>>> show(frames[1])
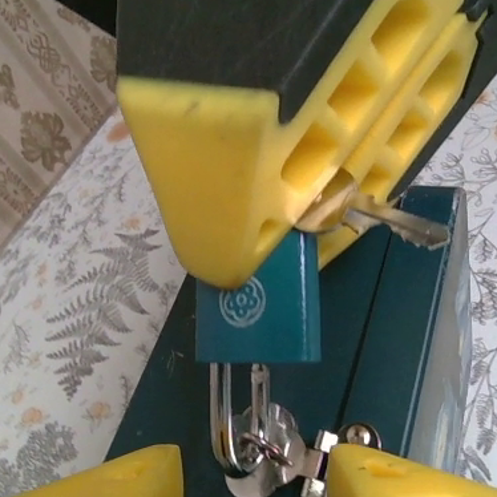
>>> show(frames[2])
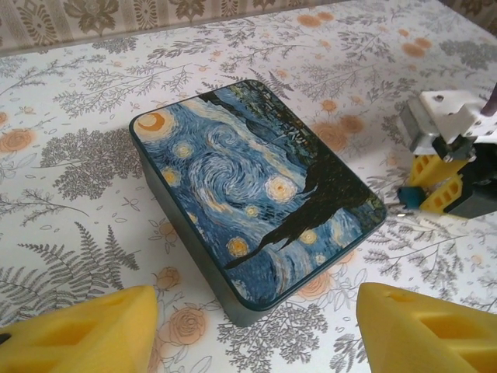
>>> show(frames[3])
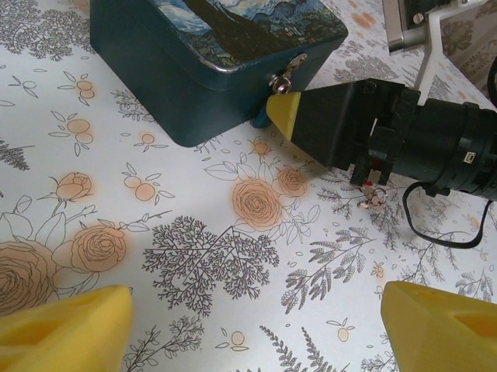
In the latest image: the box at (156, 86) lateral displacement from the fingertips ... left 6 cm
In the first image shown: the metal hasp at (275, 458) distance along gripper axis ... 2 cm
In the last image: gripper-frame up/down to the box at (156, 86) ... up 4 cm
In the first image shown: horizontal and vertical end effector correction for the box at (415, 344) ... right 4 cm, then up 0 cm
